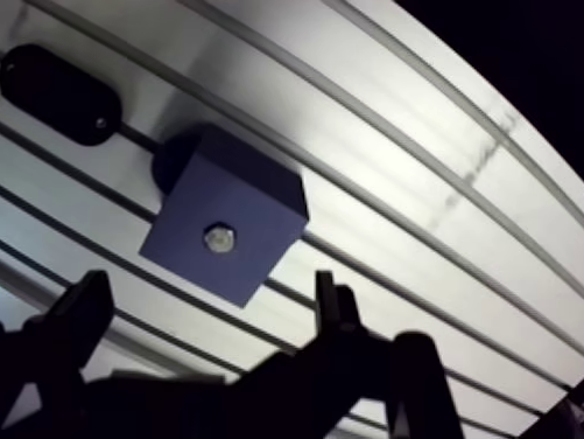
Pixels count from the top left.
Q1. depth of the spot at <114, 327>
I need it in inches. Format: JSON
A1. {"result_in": 14.7}

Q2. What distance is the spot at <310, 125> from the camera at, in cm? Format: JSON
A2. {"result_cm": 29.9}

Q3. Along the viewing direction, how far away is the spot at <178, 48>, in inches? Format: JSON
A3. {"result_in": 10.7}

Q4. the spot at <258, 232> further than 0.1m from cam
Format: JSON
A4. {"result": true}

